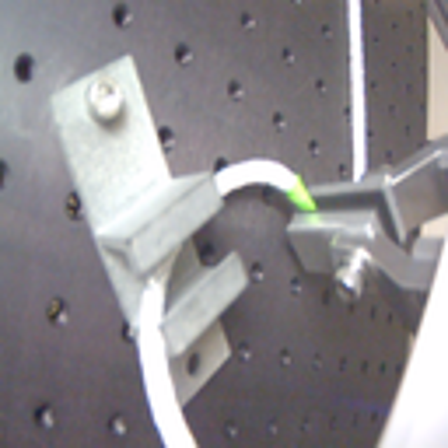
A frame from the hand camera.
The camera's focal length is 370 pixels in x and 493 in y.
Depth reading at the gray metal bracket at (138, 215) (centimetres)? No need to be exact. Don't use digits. ten centimetres
